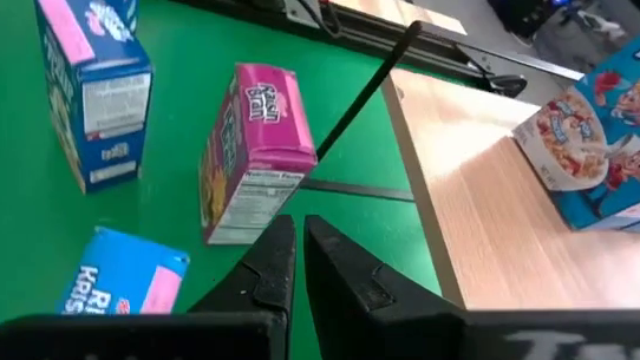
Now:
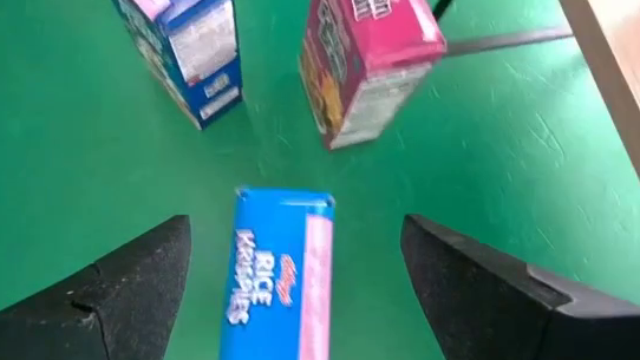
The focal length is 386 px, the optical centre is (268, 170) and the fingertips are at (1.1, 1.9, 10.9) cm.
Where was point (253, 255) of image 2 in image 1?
[89, 290]
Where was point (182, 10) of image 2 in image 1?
[103, 66]
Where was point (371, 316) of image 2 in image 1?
out of view
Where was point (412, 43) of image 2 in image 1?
[290, 148]
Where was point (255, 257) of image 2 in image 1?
[91, 293]
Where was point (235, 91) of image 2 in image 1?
[132, 165]
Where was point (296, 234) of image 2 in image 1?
[142, 280]
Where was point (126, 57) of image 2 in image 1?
[36, 110]
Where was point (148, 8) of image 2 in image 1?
[72, 56]
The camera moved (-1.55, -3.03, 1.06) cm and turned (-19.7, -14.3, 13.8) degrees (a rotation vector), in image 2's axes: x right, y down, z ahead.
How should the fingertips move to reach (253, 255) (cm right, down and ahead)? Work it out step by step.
Match in image 1: (89, 290)
Lens distortion: small
With the camera's turn undone = (89, 290) rotated by (19.7, 14.3, -13.8) degrees = (216, 174)
Parallax in y = 174 - 255 = -81 px
Pixels from centre = 174 - 170 = 4 px
Depth = (focal length * move down - pixels from centre * move ahead) / parallax = (386 * (-3.03) - 4 * 1.06) / (-81) = (-1169.58 - 4.24) / (-81) = -1173.82 / (-81) = 14.5 cm
Right of the camera = (x - centre x) * depth / focal length = (253 - 268) * 14.5 / 386 = -0.6 cm
Down from the camera = (y - centre y) * depth / focal length = (255 - 170) * 14.5 / 386 = 3.2 cm
From the fingertips = (right, down, depth) - fingertips = (-0.6, 3.2, 14.5) - (1.1, 1.9, 10.9) = (-1.7, 1.3, 3.6) cm
Is that point where the fingertips would close? no
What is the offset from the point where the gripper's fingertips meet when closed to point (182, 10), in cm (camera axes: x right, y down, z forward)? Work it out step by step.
Match in image 1: (103, 66)
Lens distortion: small
With the camera's turn undone = (103, 66) rotated by (19.7, 14.3, -13.8) degrees = (156, -43)
Parallax in y = -43 - 10 = -53 px
Pixels from centre = -43 - 170 = -213 px
Depth = (focal length * move down - pixels from centre * move ahead) / parallax = (386 * (-3.03) - (-213) * 1.06) / (-53) = (-1169.58 - (-225.78)) / (-53) = -943.8 / (-53) = 17.8 cm
Right of the camera = (x - centre x) * depth / focal length = (182 - 268) * 17.8 / 386 = -4.0 cm
Down from the camera = (y - centre y) * depth / focal length = (10 - 170) * 17.8 / 386 = -7.4 cm
From the fingertips = (right, down, depth) - fingertips = (-4.0, -7.4, 17.8) - (1.1, 1.9, 10.9) = (-5.1, -9.3, 6.9) cm
Is that point where the fingertips would close? no
